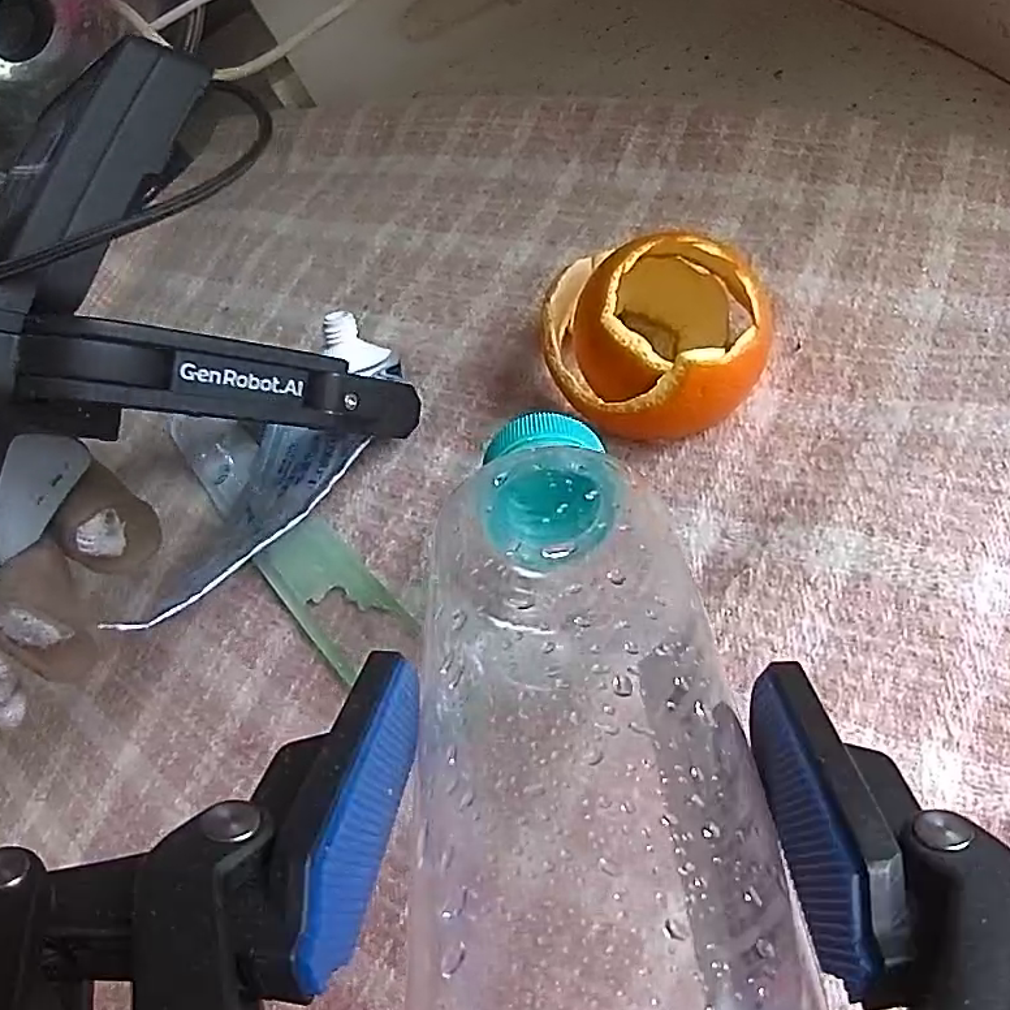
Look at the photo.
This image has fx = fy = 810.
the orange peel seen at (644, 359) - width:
0.07 m
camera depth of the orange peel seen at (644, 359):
0.24 m
